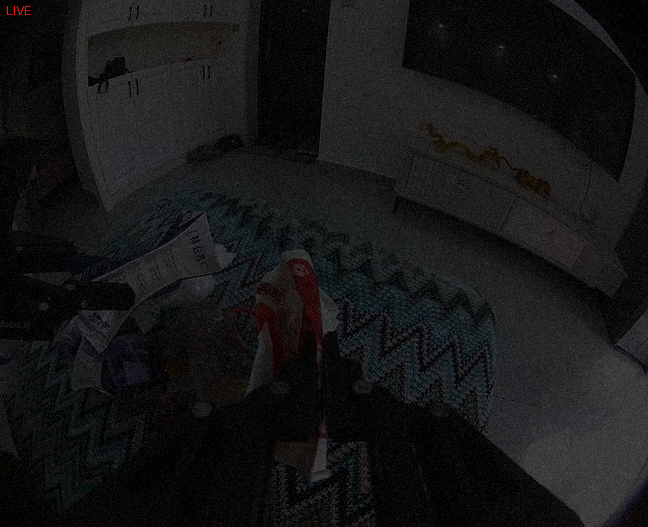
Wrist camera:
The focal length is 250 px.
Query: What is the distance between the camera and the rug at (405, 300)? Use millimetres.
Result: About 268 millimetres.
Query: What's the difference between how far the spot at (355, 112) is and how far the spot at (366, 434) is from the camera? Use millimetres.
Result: About 1221 millimetres.
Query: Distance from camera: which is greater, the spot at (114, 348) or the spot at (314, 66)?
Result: The spot at (314, 66).
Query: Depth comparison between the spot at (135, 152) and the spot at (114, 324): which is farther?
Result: The spot at (135, 152).
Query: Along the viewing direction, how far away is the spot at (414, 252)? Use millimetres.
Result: About 1104 millimetres.
